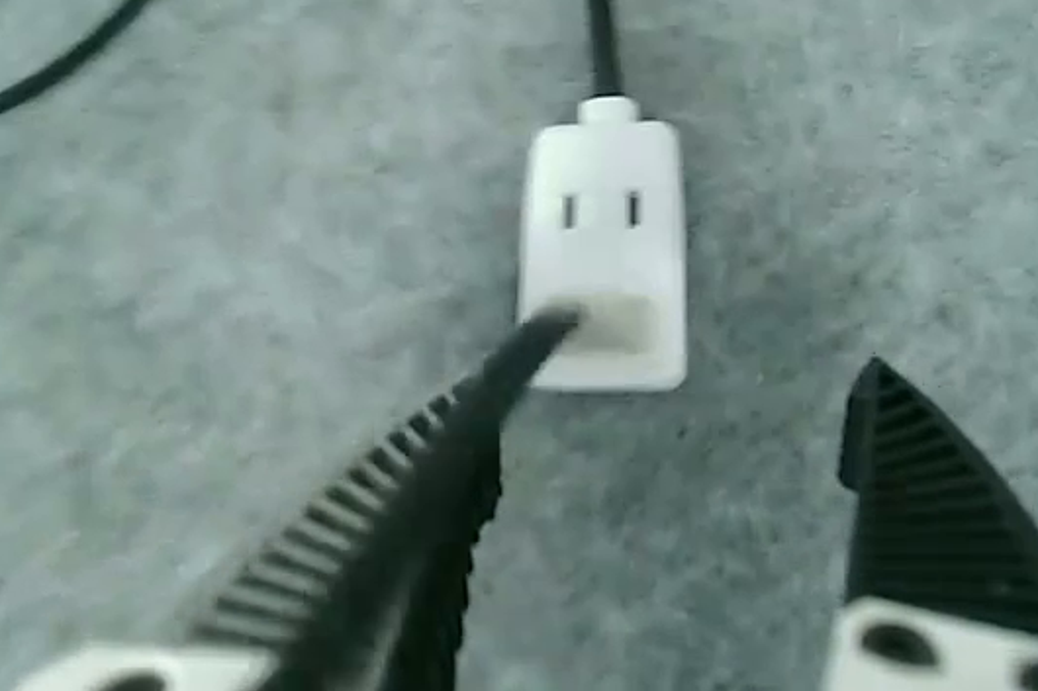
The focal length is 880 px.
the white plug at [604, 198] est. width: 3.0 centimetres.
